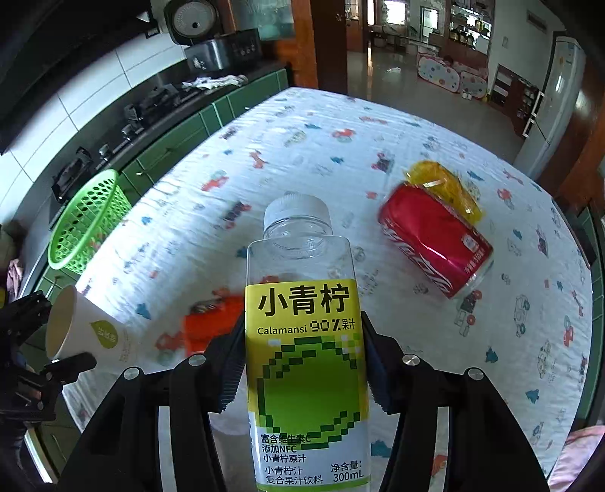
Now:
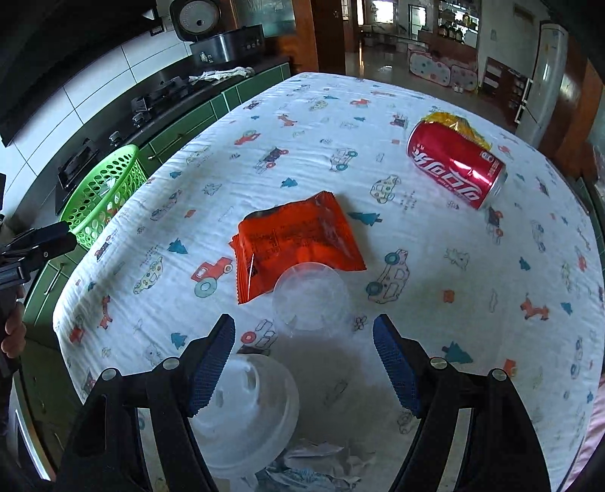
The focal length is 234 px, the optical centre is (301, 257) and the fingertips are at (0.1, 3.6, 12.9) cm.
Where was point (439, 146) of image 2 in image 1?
[414, 223]
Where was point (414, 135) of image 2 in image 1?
[390, 202]
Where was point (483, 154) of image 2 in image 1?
[466, 239]
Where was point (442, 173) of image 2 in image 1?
[413, 255]
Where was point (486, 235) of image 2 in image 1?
[453, 326]
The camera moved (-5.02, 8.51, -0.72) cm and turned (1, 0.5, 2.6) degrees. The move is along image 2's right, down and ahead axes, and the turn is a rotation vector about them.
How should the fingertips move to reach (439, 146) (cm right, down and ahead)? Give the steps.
Same point in image 1: (414, 223)
Lens distortion: too large to triangulate
Depth by eye ≈ 18.7 cm
Right of the camera ≈ 14.1 cm
Down from the camera ≈ -11.3 cm
Offset = (right, down, depth) − fingertips = (14.1, -11.3, 18.7) − (0.1, 3.6, 12.9) = (14.0, -14.9, 5.8) cm
Between the fingers? no
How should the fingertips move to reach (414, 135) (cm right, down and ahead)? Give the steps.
Same point in image 1: (390, 202)
Lens distortion: too large to triangulate
Depth by eye ≈ 20.4 cm
Right of the camera ≈ 12.2 cm
Down from the camera ≈ -13.2 cm
Offset = (right, down, depth) − fingertips = (12.2, -13.2, 20.4) − (0.1, 3.6, 12.9) = (12.1, -16.8, 7.5) cm
Between the fingers? no
